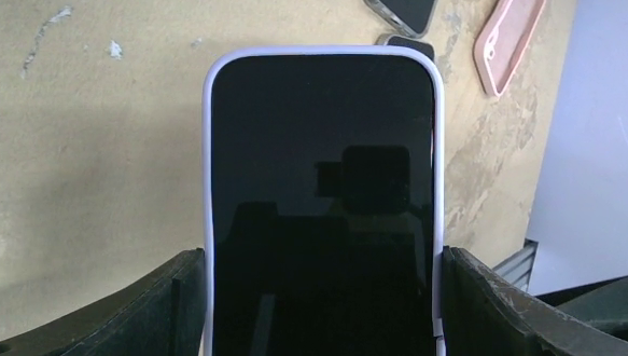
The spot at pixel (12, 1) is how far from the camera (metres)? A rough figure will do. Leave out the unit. 0.16
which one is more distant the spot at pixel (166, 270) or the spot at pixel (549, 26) spot at pixel (549, 26)
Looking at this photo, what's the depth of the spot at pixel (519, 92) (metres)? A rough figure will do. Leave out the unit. 0.53
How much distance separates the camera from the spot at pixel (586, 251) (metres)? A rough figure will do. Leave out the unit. 0.66
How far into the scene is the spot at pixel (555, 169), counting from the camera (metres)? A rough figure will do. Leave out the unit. 0.68
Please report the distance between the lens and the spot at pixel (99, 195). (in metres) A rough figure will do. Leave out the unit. 0.20
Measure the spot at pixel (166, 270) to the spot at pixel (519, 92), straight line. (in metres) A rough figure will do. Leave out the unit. 0.51
